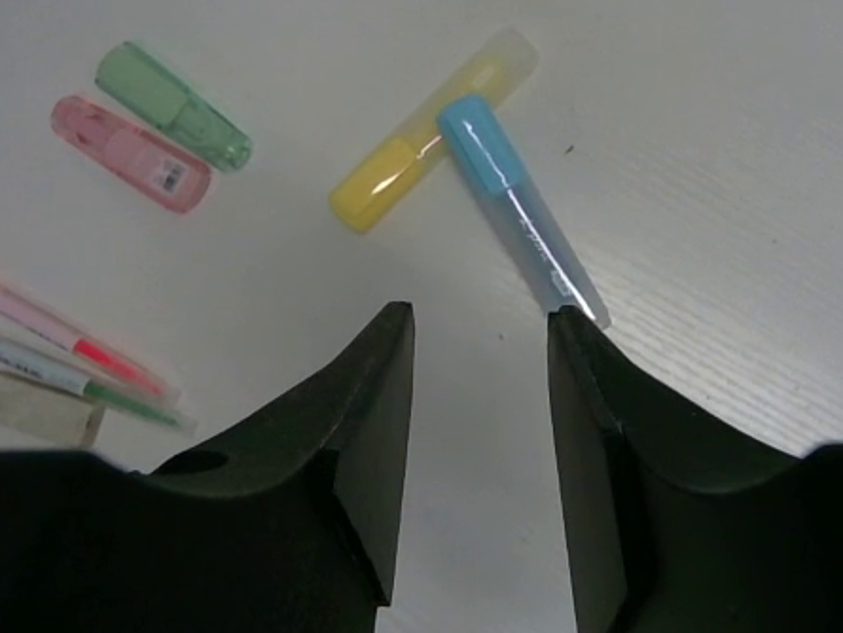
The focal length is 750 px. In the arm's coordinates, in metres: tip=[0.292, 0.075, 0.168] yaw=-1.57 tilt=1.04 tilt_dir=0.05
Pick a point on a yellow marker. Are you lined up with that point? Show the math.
Yellow marker: at (406, 156)
Where the gripper would land if lowered straight down: (521, 339)
Offset right in the image ≈ -0.050 m
Offset up in the image ≈ 0.081 m
Image right, in the arm's axes = (cos(yaw), sin(yaw)) = (cos(-1.57), sin(-1.57)) = (0.001, -1.000)
Image up, in the arm's axes = (-sin(yaw), cos(yaw)) = (1.000, 0.001)
Move = offset right × image right + offset up × image up = -0.050 × (0.001, -1.000) + 0.081 × (1.000, 0.001) = (0.081, 0.050) m
New position = tip + move = (0.292, 0.075) + (0.081, 0.050) = (0.373, 0.125) m
Distance to move = √(0.081² + 0.050²) = 0.095 m
Lined up (within 0.02 m)? 0.095 ≥ 0.02, so no
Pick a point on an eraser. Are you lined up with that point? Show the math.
Eraser: at (14, 402)
Where the gripper would land if lowered straight down: (521, 339)
Offset right in the image ≈ -0.231 m
Offset up in the image ≈ -0.028 m
Image right, in the arm's axes = (cos(yaw), sin(yaw)) = (cos(-1.57), sin(-1.57)) = (0.001, -1.000)
Image up, in the arm's axes = (-sin(yaw), cos(yaw)) = (1.000, 0.001)
Move = offset right × image right + offset up × image up = -0.231 × (0.001, -1.000) + (-0.028) × (1.000, 0.001) = (-0.028, 0.231) m
New position = tip + move = (0.292, 0.075) + (-0.028, 0.231) = (0.264, 0.306) m
Distance to move = √((-0.028)² + 0.231²) = 0.233 m
Lined up (within 0.02 m)? 0.233 ≥ 0.02, so no
